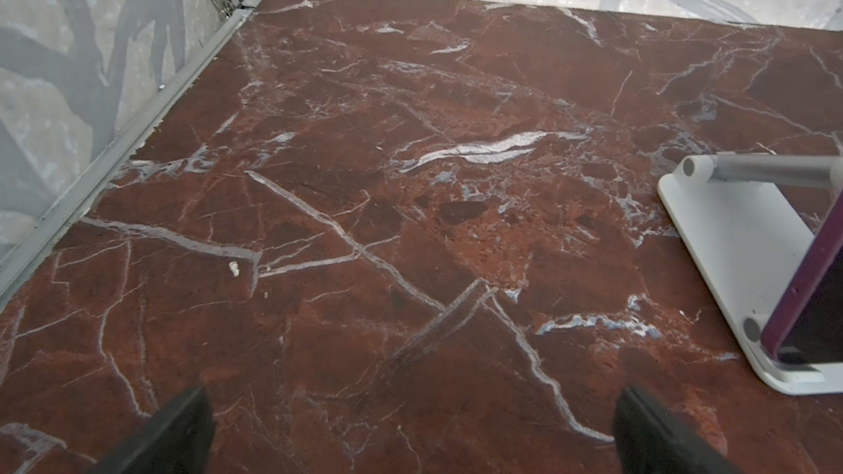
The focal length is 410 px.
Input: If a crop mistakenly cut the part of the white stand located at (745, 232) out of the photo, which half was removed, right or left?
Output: Right.
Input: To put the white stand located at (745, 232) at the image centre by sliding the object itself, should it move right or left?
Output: Left.
